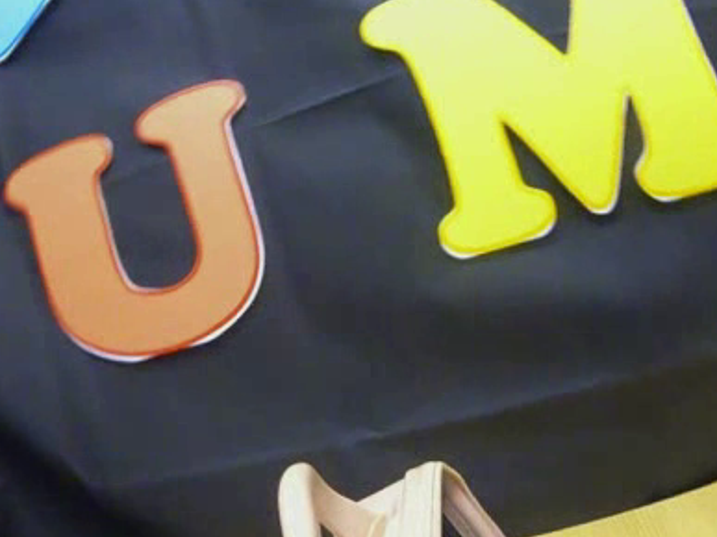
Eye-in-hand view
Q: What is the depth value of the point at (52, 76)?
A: 589 millimeters
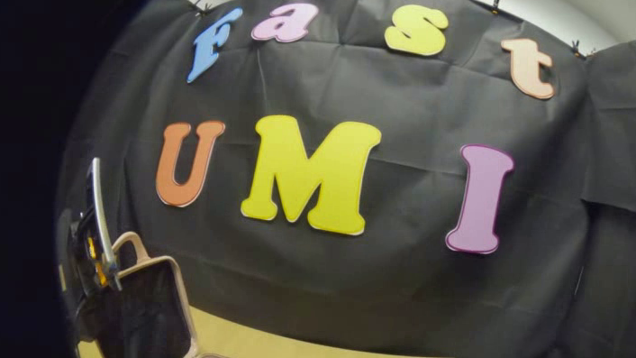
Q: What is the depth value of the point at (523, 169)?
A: 731 millimeters
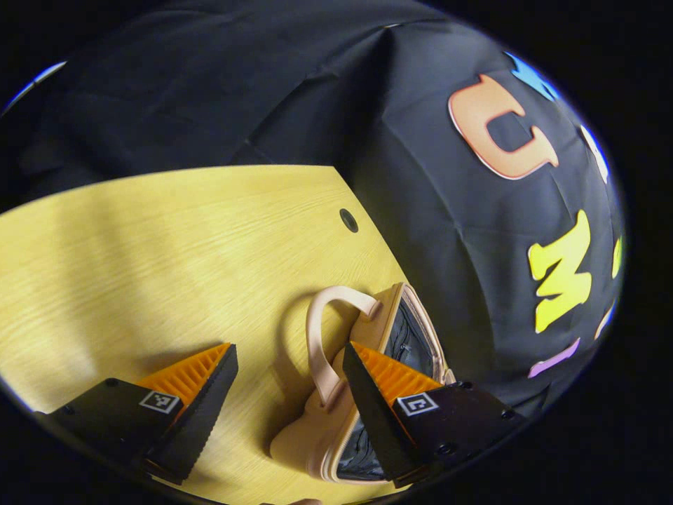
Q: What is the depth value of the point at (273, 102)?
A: 384 millimeters
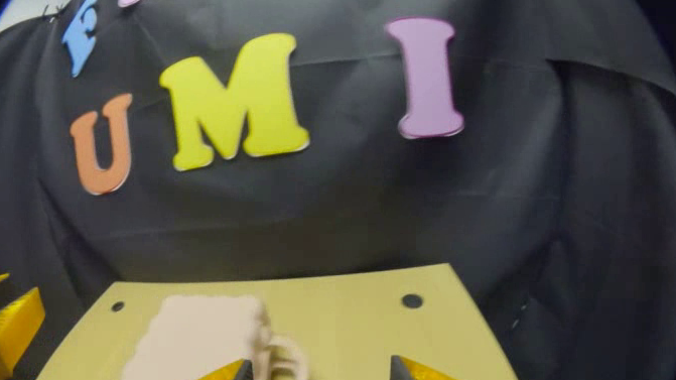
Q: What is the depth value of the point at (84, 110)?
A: 796 millimeters
